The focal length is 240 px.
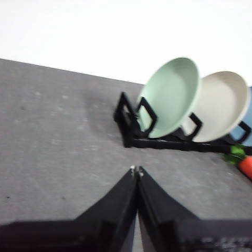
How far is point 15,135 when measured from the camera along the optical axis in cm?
45.0

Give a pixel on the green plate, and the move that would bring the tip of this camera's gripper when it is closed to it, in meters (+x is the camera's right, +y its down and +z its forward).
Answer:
(172, 95), offset (0.102, -0.098, 0.418)

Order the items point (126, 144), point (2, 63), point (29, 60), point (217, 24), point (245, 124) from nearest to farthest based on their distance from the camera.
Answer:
1. point (126, 144)
2. point (245, 124)
3. point (2, 63)
4. point (29, 60)
5. point (217, 24)

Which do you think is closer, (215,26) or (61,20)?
(61,20)

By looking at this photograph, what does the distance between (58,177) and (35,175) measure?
0.111 ft

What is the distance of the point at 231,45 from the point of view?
0.882 meters

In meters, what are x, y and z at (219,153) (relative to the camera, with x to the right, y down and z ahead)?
(0.237, 0.071, 0.594)

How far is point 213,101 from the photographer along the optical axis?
1.952 ft

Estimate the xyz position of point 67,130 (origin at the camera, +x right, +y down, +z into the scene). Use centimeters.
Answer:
(-12.3, 0.8, 51.2)

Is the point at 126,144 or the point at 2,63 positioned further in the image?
the point at 2,63

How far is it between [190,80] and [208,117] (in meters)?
0.120

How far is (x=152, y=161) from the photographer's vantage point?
1.631 feet

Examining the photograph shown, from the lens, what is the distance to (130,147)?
0.517 meters

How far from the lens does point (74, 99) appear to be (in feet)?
2.088

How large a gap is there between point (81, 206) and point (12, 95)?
1.134 ft

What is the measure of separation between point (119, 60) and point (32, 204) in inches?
23.58

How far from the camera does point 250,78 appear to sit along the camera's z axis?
998 mm

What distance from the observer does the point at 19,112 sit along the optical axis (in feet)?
1.693
